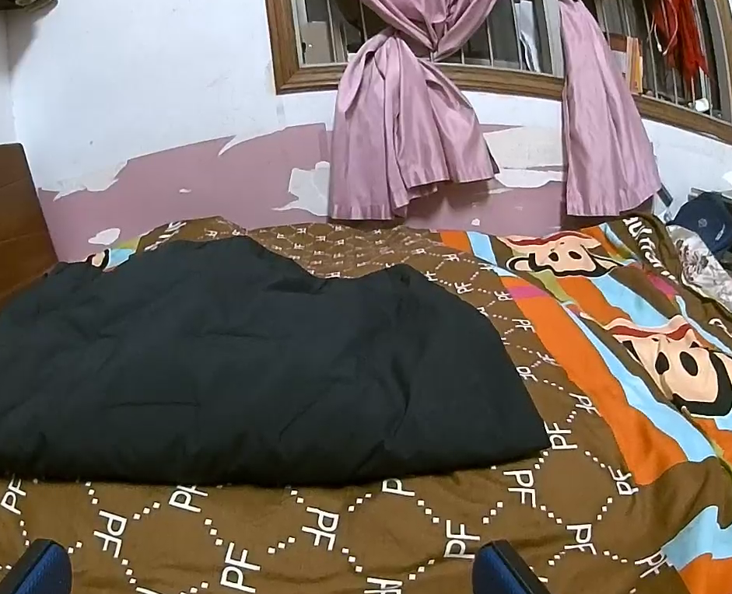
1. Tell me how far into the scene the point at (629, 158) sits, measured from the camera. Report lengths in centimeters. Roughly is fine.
About 124cm.
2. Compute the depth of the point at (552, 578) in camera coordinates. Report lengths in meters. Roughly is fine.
About 0.28m.
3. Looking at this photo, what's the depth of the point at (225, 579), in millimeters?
About 264mm.
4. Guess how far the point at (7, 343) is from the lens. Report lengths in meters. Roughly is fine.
About 0.34m.
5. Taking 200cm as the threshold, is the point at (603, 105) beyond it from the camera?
No.
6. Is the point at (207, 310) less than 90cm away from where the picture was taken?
Yes.
